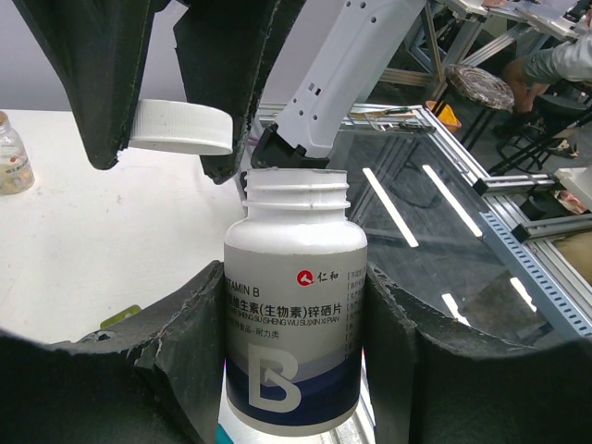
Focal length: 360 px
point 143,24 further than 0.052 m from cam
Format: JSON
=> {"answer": true}
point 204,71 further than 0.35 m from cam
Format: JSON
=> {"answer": false}
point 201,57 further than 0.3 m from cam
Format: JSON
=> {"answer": false}
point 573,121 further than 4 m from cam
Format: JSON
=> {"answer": false}
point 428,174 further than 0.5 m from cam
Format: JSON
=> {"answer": true}
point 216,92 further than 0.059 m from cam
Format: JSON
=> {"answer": true}
